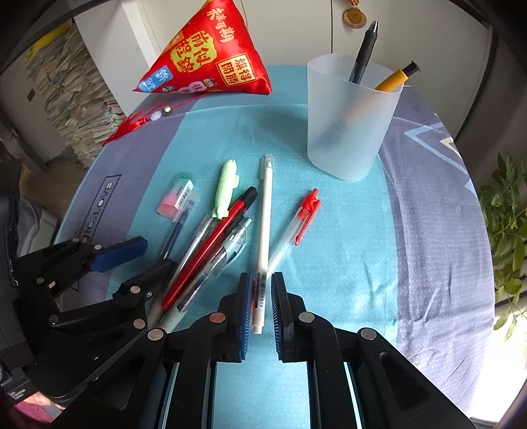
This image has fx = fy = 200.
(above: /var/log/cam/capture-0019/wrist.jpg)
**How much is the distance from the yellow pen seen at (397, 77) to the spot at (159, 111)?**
34 centimeters

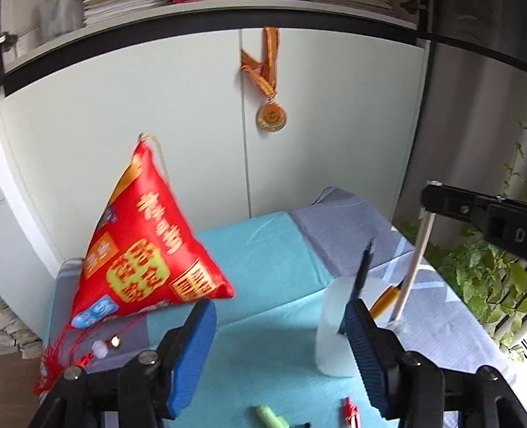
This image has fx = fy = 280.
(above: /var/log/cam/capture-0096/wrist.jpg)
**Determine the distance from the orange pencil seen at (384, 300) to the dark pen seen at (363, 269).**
4 centimeters

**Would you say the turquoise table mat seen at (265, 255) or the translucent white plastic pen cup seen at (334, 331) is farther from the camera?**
the turquoise table mat

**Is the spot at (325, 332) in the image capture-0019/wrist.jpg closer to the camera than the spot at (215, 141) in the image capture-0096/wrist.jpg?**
yep

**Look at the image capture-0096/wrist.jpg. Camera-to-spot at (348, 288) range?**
24 centimeters

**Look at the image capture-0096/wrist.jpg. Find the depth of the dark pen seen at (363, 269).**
23 centimeters

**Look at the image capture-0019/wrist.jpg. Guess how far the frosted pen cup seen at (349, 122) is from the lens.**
12 centimeters

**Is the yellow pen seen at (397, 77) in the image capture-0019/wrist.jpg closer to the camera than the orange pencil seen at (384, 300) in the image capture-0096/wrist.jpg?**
yep

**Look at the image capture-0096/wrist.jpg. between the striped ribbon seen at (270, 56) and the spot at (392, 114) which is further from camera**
the spot at (392, 114)

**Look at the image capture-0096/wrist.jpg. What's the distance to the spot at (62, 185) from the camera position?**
48 centimeters

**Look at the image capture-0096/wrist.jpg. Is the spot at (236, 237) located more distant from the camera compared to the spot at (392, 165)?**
nope

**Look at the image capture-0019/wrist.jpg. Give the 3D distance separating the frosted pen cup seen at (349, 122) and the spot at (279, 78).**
24 centimeters

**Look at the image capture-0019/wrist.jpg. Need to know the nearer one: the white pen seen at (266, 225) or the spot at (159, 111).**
the white pen seen at (266, 225)

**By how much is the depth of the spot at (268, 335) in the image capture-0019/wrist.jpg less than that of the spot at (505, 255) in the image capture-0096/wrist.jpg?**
33 centimeters

